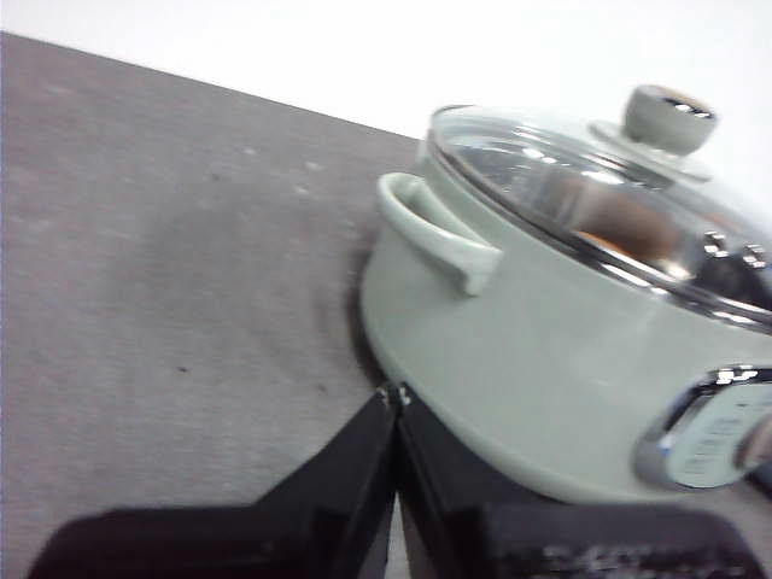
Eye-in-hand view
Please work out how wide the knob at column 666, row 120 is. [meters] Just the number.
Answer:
0.03
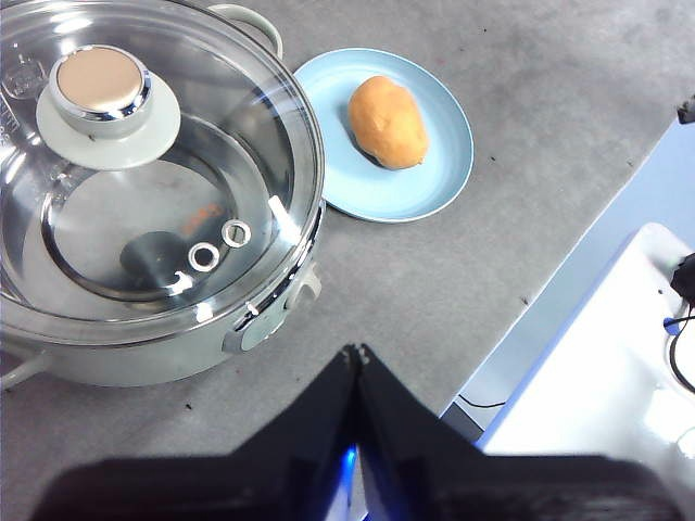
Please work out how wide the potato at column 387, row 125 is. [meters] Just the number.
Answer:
0.06
